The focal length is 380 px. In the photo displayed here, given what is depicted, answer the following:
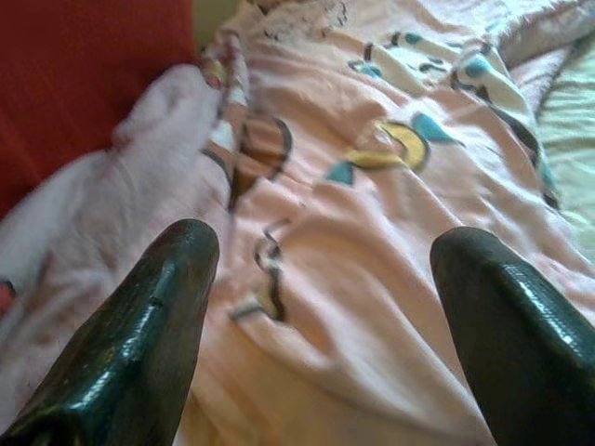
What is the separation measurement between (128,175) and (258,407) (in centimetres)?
21.1

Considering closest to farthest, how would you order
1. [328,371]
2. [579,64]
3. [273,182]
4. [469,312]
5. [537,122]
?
[469,312]
[328,371]
[273,182]
[537,122]
[579,64]

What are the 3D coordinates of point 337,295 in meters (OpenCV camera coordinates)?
(0.023, 0.041, 0.218)

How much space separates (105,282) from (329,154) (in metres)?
0.232

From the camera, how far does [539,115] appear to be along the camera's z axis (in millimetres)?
422

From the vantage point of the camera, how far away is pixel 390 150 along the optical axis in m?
0.278

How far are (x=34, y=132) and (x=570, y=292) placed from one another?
44.5 centimetres

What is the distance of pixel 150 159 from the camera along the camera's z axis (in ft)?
1.043

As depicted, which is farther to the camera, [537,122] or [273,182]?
[537,122]

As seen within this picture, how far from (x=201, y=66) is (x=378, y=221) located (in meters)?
0.437

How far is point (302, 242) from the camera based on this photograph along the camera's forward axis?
24.5 centimetres

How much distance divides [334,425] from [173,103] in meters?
0.334

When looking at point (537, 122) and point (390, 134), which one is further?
point (537, 122)

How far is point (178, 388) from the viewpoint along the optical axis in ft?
0.242

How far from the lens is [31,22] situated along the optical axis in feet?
0.932

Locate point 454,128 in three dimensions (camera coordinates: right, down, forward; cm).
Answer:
(13.6, -8.5, 32.0)

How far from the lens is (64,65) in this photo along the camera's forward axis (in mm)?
327

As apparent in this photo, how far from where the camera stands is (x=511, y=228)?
268mm

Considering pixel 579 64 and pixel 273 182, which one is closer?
pixel 273 182

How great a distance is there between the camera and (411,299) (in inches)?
8.37

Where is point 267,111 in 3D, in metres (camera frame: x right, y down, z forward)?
(-0.037, -0.138, 0.446)

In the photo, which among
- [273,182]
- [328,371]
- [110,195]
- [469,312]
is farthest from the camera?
[273,182]

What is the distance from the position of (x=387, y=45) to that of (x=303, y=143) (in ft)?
0.852
